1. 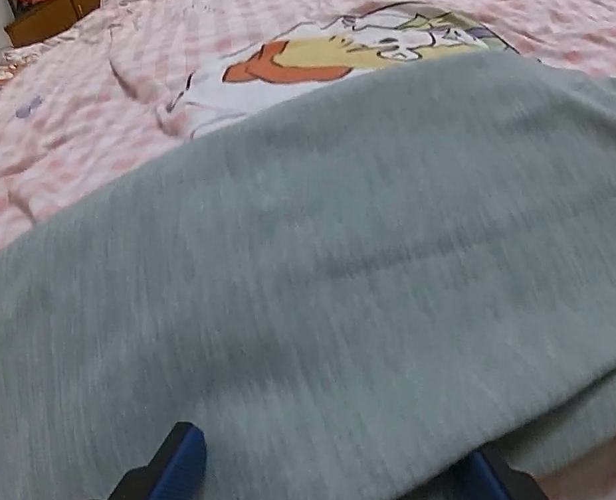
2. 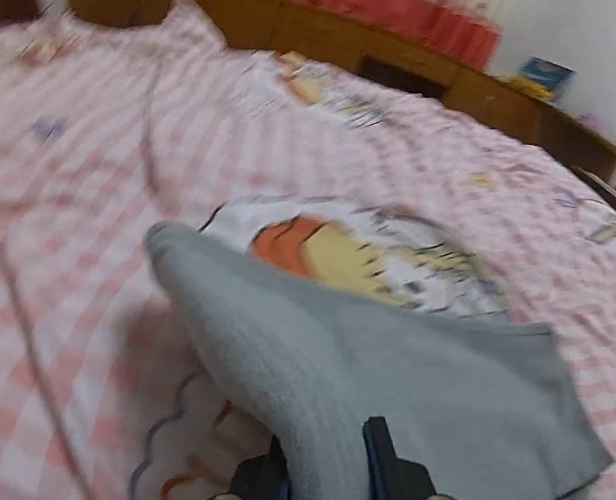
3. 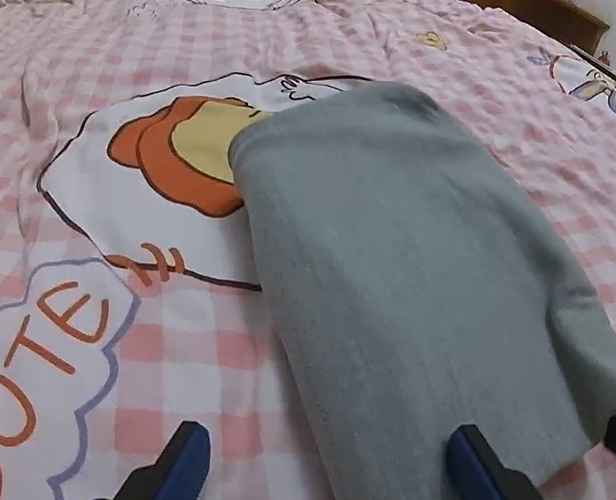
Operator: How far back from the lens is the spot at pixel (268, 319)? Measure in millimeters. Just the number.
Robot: 161
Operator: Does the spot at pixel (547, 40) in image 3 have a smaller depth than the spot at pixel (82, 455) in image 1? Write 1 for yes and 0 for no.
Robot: 0
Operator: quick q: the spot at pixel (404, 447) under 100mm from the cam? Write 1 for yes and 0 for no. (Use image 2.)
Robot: 0
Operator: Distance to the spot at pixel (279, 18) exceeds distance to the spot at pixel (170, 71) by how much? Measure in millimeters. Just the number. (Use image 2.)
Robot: 1229
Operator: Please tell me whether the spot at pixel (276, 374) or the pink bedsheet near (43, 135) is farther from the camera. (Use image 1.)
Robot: pink bedsheet near (43, 135)
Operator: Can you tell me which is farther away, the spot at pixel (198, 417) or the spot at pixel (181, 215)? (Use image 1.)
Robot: spot at pixel (181, 215)
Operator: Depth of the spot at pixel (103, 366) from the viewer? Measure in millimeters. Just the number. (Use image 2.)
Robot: 189
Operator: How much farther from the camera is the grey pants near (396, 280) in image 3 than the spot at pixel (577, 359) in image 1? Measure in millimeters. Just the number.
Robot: 37
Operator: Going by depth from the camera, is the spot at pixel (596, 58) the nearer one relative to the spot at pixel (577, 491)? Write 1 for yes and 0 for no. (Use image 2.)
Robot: 0
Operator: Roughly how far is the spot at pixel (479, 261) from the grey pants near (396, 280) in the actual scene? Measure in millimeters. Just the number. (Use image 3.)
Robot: 42
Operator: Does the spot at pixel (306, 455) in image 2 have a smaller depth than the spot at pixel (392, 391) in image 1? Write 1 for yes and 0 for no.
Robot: 1
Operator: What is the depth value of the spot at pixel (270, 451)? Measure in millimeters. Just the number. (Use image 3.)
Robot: 120
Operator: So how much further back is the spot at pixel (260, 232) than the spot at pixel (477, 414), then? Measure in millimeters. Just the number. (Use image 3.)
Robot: 40
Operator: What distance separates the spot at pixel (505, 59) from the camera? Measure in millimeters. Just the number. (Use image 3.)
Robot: 586
